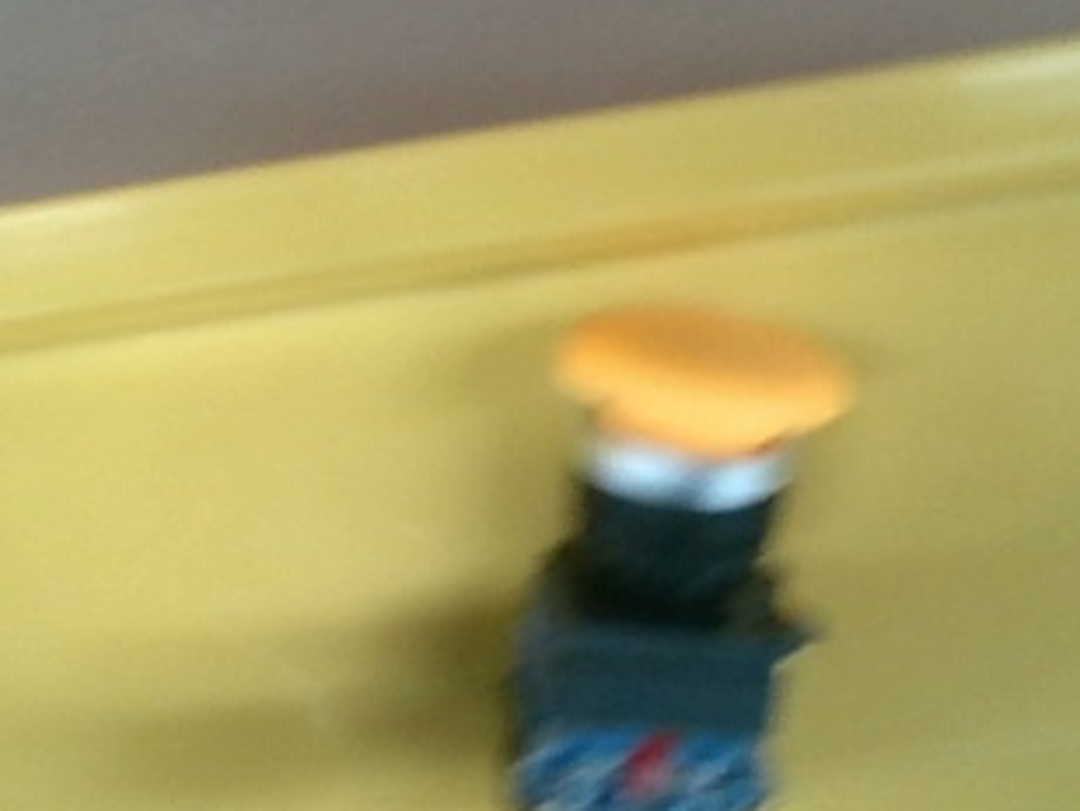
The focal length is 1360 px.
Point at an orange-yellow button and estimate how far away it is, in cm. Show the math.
Pixel: (697, 382)
Edge pixels: (559, 350), (836, 413)
Size in pixels = √((836 − 559)² + (413 − 350)²) = 284 px
Real size ≈ 3.6 cm
Distance = focal length × real size / size in pixels = 1360 × 3.6 / 284 = 17.2 cm
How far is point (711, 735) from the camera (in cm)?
18.6
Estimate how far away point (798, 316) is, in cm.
20.2
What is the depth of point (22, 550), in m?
0.21
